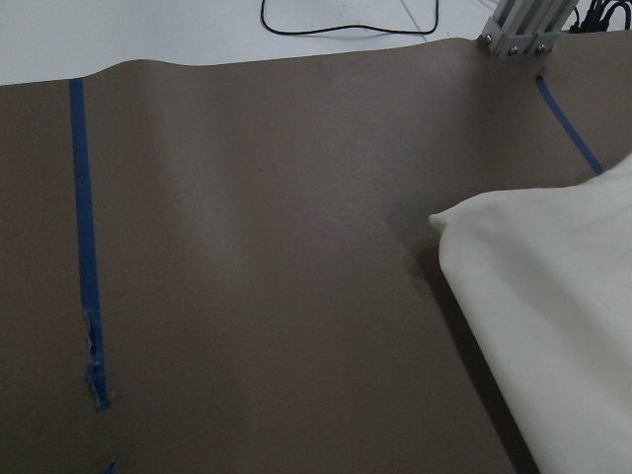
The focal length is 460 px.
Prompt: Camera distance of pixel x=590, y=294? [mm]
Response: 320 millimeters

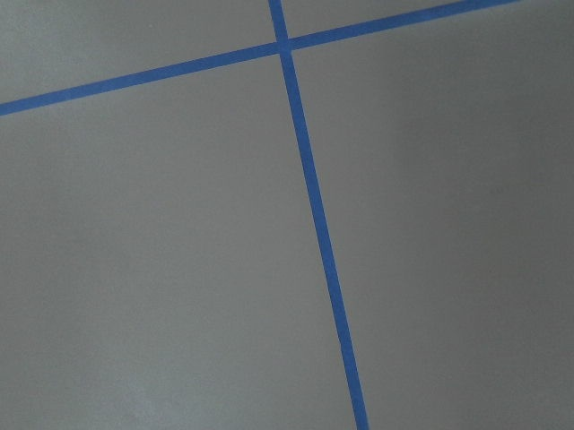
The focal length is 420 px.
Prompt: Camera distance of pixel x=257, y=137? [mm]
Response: 349 millimeters

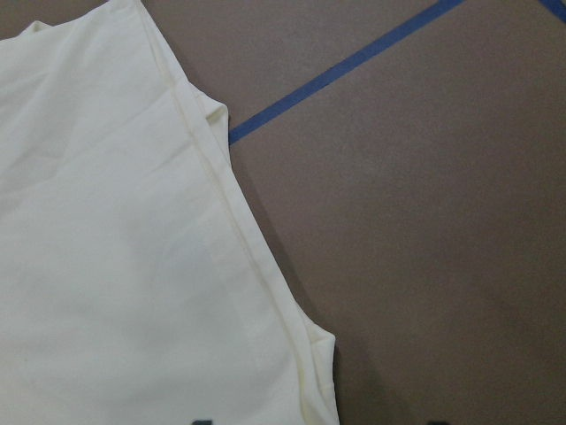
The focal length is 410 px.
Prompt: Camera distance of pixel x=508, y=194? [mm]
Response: 213 millimeters

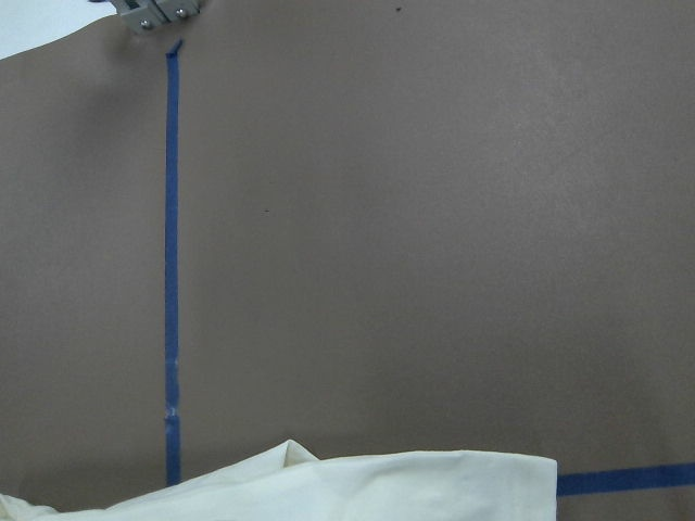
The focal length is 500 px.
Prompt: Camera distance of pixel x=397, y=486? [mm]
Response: 271 millimeters

